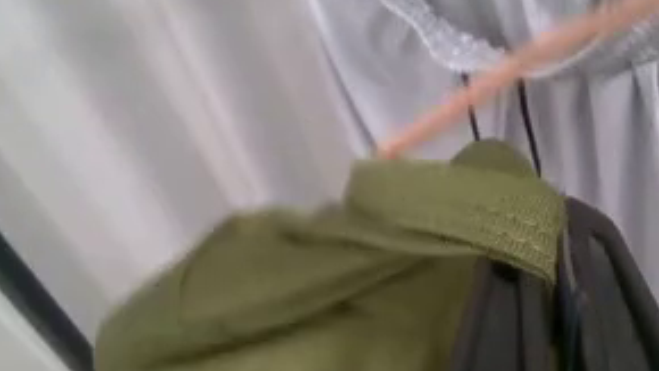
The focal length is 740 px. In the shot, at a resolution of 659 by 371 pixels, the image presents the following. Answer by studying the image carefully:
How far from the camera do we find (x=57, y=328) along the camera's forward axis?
0.557m

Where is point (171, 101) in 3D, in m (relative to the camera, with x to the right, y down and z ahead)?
(-0.218, -0.118, 1.143)

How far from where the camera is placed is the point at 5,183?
115.0 cm

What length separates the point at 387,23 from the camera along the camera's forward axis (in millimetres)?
535

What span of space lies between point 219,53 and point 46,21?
215 millimetres

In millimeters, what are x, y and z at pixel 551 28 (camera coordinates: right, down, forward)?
(151, -108, 495)

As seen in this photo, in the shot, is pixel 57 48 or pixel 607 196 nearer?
pixel 607 196

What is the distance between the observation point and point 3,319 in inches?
49.30

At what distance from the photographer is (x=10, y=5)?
3.378 ft

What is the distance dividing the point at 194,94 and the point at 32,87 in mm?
203

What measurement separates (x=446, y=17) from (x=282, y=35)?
616 millimetres

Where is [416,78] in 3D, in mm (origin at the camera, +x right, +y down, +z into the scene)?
(67, -80, 562)

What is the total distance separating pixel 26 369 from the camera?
4.355ft

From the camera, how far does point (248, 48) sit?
3.706ft

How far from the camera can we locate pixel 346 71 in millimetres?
616

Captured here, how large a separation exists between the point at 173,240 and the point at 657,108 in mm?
953

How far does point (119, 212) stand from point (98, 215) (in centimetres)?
2.9

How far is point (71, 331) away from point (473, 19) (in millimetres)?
362

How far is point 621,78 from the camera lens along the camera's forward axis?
0.453 meters
